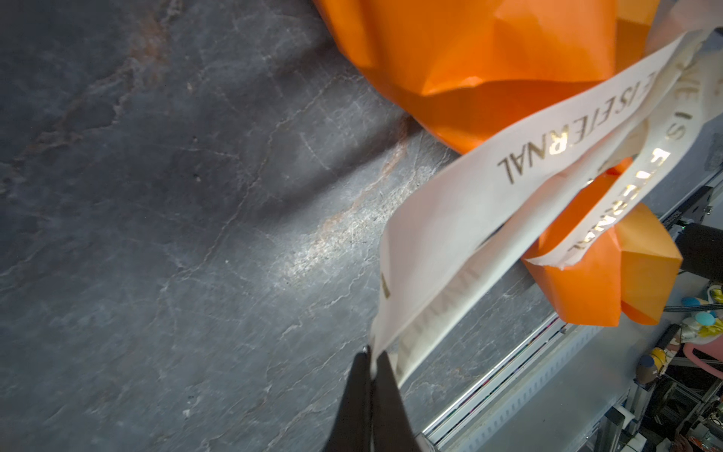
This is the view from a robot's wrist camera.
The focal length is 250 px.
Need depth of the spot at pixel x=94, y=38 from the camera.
Approximately 3.4 in.
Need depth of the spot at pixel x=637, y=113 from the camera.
Approximately 3.8 in.
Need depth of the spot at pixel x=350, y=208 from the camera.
Approximately 5.8 in.
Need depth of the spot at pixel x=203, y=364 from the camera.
Approximately 5.6 in.
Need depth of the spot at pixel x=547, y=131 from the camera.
Approximately 3.3 in.
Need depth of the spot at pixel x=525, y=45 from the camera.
Approximately 3.1 in.
